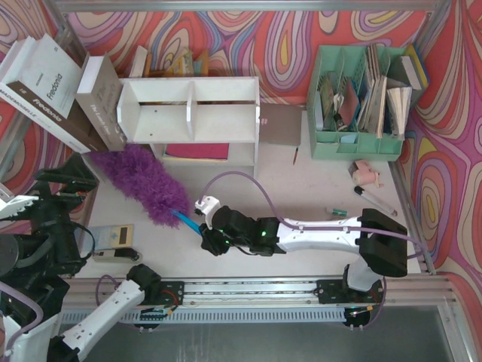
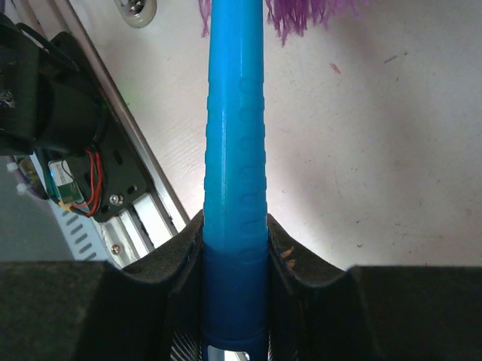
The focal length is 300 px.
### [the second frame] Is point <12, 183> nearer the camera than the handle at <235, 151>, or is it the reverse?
The handle at <235, 151>.

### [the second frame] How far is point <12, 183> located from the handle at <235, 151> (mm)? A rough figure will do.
About 348 mm, straight-line.

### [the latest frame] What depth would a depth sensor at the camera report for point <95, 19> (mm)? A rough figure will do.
311 mm, roughly.

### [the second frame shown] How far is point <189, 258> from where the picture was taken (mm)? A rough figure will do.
Approximately 87 mm.

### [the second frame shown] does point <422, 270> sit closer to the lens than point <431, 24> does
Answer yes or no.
Yes.

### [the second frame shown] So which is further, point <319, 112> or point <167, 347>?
The more distant is point <319, 112>.

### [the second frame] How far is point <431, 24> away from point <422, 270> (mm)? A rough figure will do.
It's about 263 mm.

